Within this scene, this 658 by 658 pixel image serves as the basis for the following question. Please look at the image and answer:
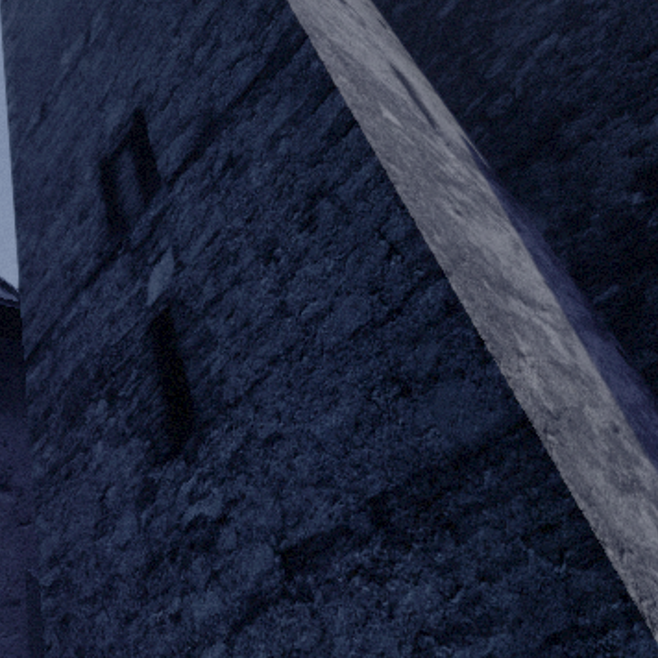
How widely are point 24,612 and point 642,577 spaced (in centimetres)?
439

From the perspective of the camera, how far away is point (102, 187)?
4.38 metres

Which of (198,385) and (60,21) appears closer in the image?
(198,385)

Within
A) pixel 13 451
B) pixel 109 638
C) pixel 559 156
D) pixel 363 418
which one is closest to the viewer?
pixel 363 418

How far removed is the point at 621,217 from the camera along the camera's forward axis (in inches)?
165

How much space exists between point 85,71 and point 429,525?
4817mm

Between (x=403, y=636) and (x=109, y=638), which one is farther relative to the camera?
(x=109, y=638)

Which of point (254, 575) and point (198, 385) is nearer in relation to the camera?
point (254, 575)

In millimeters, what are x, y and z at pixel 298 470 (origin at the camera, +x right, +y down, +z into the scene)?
(-127, 599, 2514)

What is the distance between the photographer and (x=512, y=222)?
399 centimetres

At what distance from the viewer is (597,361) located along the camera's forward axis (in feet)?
10.4

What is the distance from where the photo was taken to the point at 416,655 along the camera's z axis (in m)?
1.99

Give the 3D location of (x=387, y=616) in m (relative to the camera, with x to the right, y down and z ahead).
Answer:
(0.21, 1.01, 2.09)

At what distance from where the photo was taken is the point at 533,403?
2004 millimetres

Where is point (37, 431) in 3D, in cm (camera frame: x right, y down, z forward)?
(-211, 74, 432)

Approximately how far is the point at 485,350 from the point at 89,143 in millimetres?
3928

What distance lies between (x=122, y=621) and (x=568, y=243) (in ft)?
12.6

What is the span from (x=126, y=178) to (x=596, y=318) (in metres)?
3.37

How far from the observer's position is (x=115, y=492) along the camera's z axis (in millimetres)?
3456

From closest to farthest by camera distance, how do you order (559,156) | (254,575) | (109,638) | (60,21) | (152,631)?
(254,575) → (152,631) → (109,638) → (559,156) → (60,21)

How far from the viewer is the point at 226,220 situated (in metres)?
3.22

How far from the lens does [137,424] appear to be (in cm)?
344

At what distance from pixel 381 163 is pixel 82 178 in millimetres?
3077
